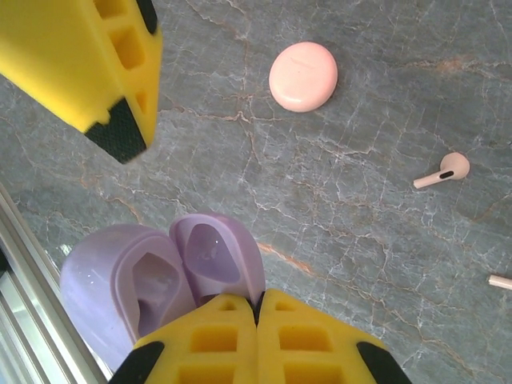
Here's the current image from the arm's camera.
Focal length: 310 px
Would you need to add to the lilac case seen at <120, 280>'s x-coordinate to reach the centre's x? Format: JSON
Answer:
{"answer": "yes"}
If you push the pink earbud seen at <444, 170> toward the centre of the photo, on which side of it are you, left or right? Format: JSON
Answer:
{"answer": "right"}
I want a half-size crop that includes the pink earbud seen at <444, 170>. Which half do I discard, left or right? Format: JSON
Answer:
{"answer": "left"}
